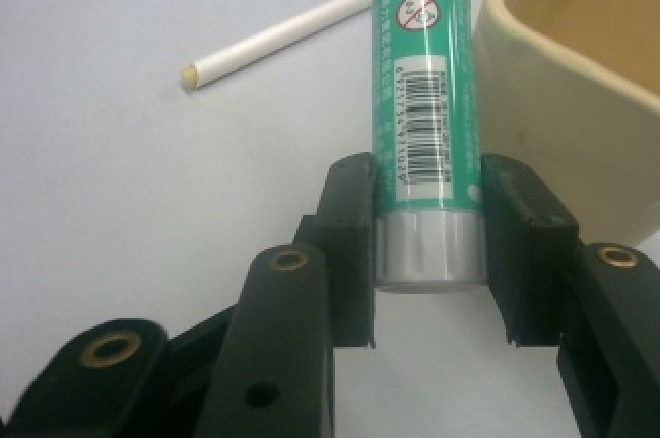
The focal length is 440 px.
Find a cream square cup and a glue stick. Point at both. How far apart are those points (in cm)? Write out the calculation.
Cream square cup: pixel (642, 45), depth ~ 16.6 cm
Glue stick: pixel (429, 242), depth ~ 9.2 cm
Gap across the image ~ 10.9 cm
Depth gap = 16.6 - 9.2 = 7.4 cm
Straight-line distance = sqrt(gap across the image**2 + depth gap**2) = sqrt(10.9**2 + 7.4**2) = 13.2 cm
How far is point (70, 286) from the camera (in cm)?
17.9
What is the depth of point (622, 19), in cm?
16.5
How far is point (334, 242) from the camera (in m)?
0.078
